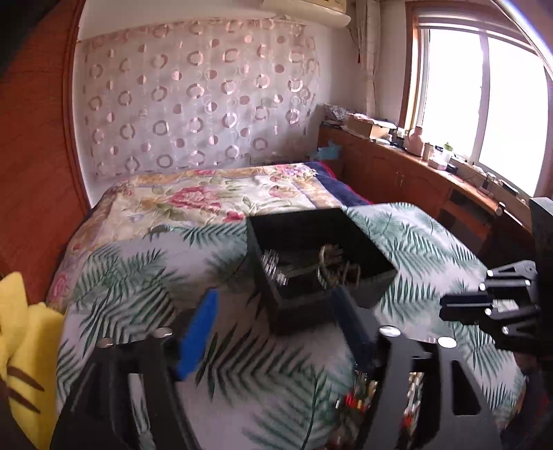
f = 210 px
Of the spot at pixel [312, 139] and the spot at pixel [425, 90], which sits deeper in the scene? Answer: the spot at pixel [312, 139]
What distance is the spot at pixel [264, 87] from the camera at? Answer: 164cm
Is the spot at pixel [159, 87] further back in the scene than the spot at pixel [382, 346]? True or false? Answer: true
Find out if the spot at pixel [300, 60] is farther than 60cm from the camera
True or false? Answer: true
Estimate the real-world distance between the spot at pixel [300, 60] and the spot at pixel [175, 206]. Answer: 184cm
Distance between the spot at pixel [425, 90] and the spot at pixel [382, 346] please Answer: 227cm
